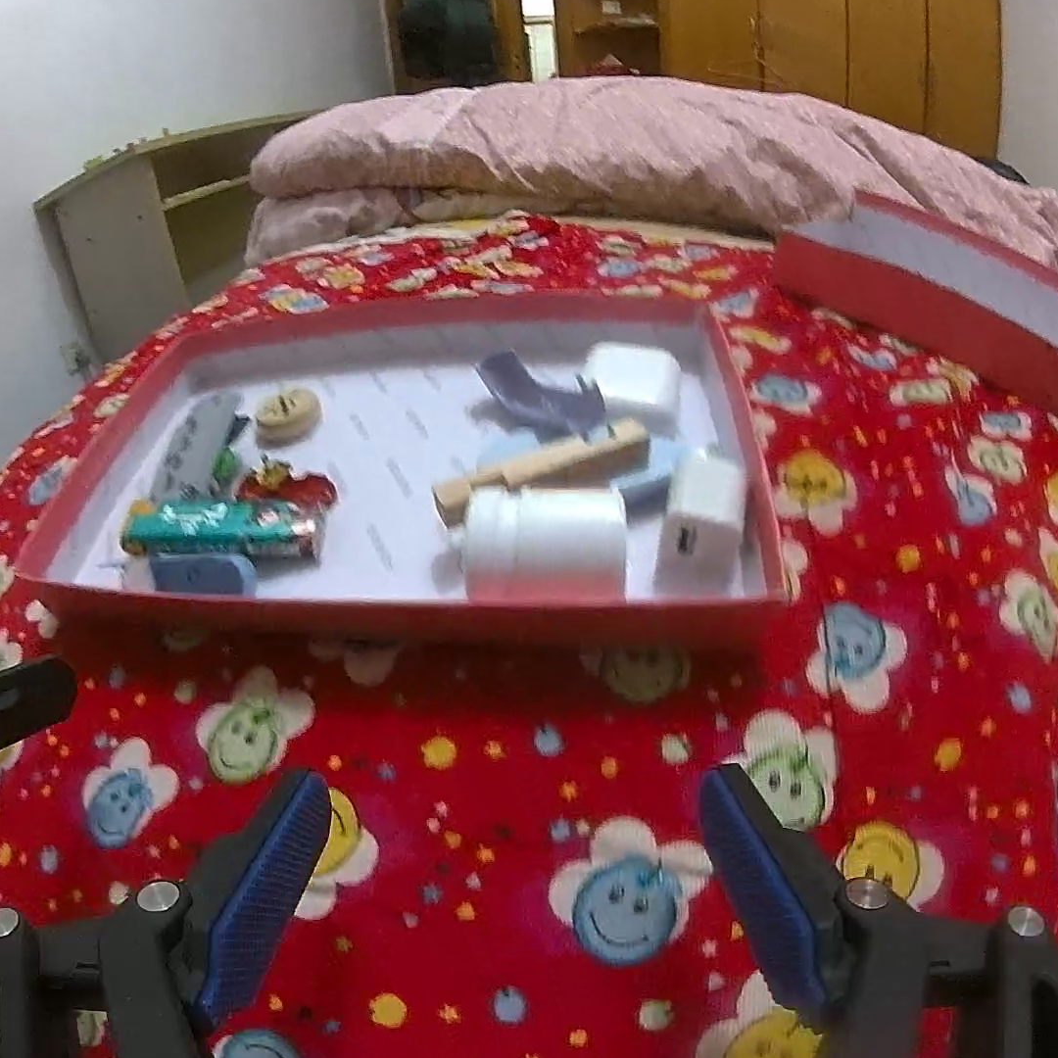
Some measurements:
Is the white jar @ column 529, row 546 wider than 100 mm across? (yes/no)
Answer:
no
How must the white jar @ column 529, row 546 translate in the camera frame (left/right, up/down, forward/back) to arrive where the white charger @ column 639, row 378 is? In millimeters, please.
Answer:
right 45 mm; up 76 mm; forward 67 mm
